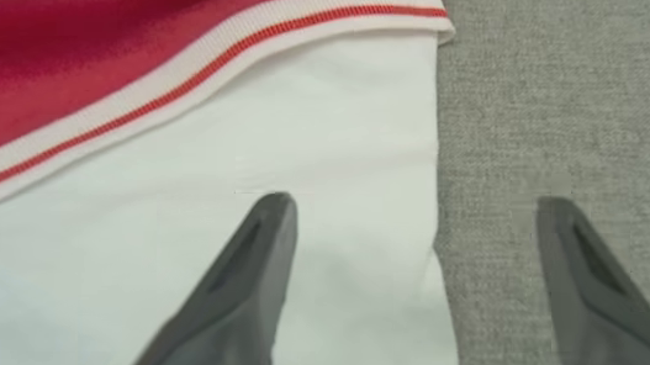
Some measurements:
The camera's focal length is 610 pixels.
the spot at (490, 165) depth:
5 in
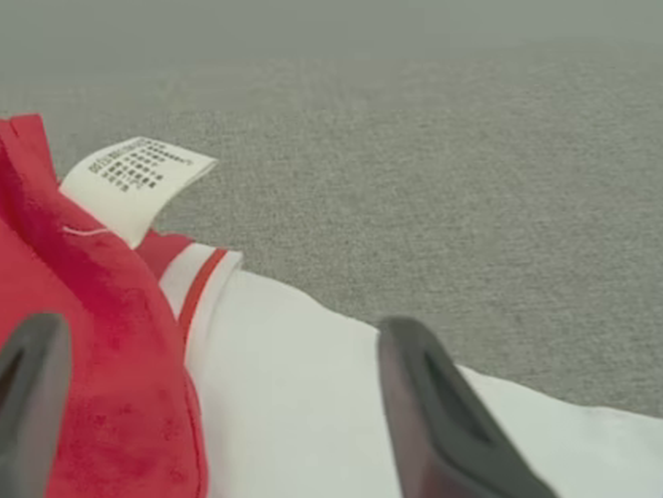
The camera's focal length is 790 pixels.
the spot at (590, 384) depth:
9 in
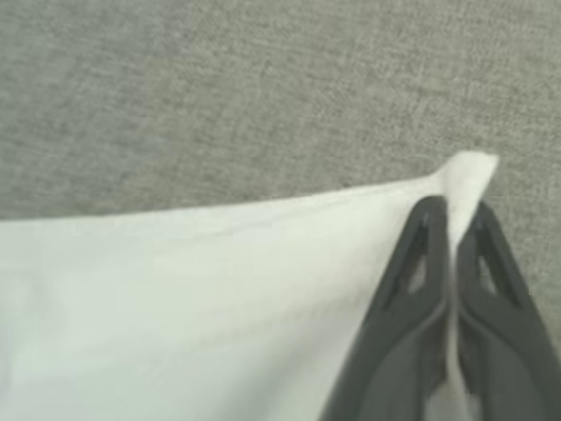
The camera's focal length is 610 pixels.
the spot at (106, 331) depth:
4 in
